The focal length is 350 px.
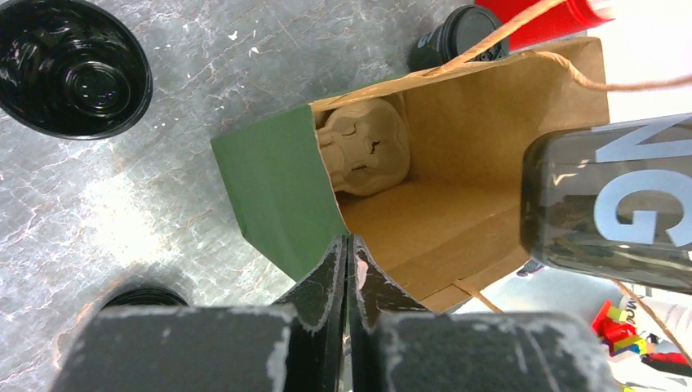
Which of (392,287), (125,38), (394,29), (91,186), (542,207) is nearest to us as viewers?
(392,287)

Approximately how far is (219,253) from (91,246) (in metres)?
0.119

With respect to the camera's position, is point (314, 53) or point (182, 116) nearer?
point (182, 116)

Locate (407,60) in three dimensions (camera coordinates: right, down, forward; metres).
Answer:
(0.075, -0.183, 0.470)

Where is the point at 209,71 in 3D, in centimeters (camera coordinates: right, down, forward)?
(-14.8, -13.1, 36.5)

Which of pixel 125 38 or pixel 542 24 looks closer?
pixel 125 38

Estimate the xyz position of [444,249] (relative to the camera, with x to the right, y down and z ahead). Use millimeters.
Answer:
(61, 35, 234)

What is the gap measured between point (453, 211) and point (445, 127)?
9.5 cm

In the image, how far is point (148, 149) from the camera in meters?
0.350

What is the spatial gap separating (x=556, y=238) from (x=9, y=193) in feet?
1.375

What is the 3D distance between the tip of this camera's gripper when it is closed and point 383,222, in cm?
16.7

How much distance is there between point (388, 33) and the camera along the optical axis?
45.1 cm

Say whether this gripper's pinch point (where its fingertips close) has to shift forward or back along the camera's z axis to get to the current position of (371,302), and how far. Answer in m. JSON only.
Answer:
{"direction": "back", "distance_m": 0.071}

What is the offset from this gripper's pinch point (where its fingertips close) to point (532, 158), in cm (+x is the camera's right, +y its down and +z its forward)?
(8.1, -3.5, 0.4)

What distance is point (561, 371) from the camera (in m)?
0.030

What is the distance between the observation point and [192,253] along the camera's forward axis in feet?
1.251

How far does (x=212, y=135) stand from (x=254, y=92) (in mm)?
66

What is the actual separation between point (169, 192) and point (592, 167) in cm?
36.2

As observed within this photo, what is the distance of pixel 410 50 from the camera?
18.48 inches

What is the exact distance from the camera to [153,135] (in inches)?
13.80

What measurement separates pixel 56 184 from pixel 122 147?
0.064m

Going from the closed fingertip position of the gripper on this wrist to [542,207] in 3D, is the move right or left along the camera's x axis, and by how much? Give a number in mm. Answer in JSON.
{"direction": "right", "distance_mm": 84}

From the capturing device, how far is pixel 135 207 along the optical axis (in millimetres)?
352

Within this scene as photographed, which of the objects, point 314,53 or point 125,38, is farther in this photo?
point 314,53

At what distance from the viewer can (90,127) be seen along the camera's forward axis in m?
0.262

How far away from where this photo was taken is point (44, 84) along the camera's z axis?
269 mm

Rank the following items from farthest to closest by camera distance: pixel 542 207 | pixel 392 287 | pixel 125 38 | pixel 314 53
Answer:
pixel 314 53 > pixel 125 38 > pixel 542 207 > pixel 392 287
